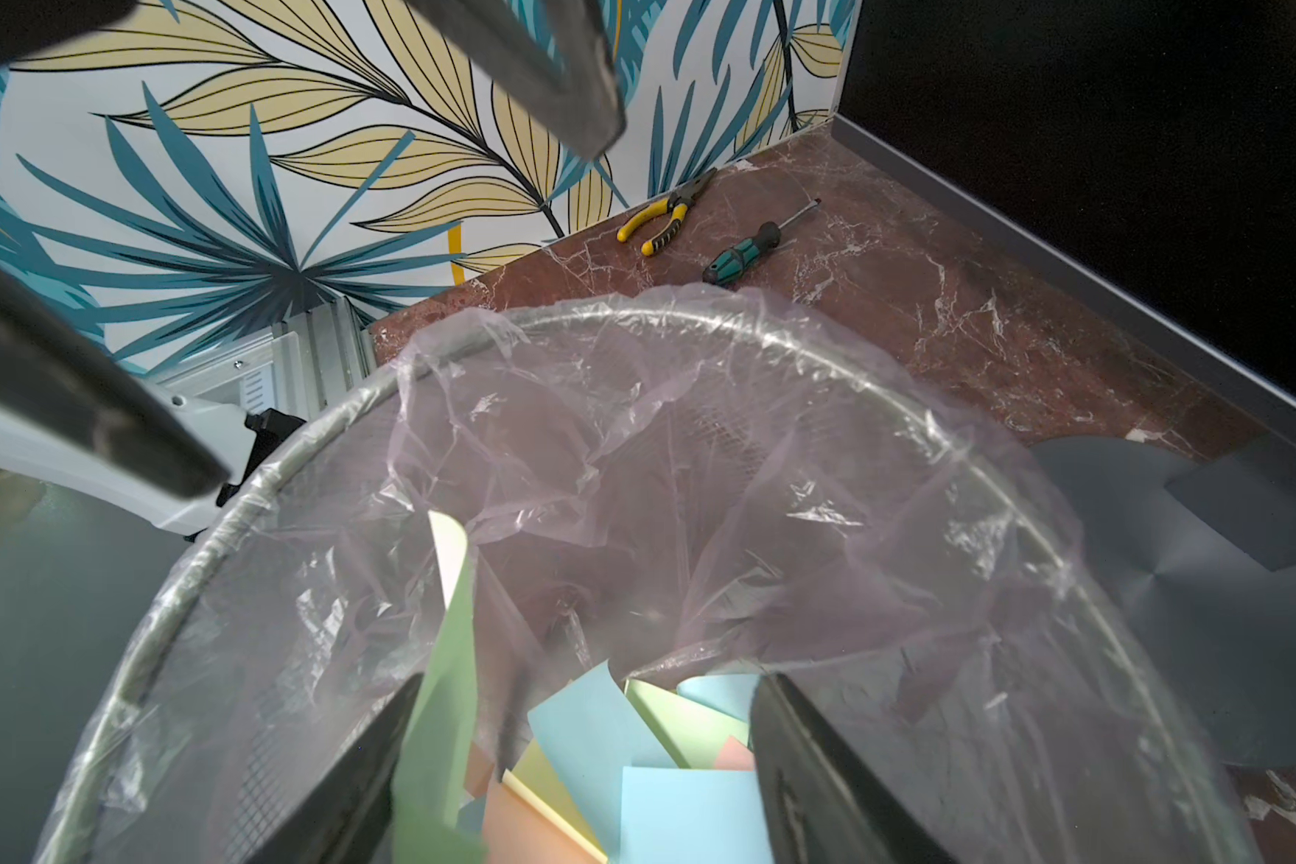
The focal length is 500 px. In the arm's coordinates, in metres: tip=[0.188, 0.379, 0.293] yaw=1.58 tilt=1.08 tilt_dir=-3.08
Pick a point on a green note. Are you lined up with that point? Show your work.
Green note: at (441, 706)
Spot straight below the gripper: (637, 753)
Error right in the picture ≈ -0.027 m
Error up in the picture ≈ -0.003 m
Picture right, in the arm's axes = (cos(yaw), sin(yaw)) = (cos(1.58), sin(1.58)) = (-0.009, 1.000)
Picture up, in the arm's axes = (-sin(yaw), cos(yaw)) = (-1.000, -0.009)
Move = error right × picture right + error up × picture up = -0.027 × (-0.009, 1.000) + (-0.003) × (-1.000, -0.009) = (0.003, -0.027) m
Goal = tip + move = (0.188, 0.379) + (0.003, -0.027) = (0.191, 0.352) m
Length of the move = √(0.003² + (-0.027)²) = 0.027 m
Lined up (within 0.02 m)? 0.027 ≥ 0.02, so no
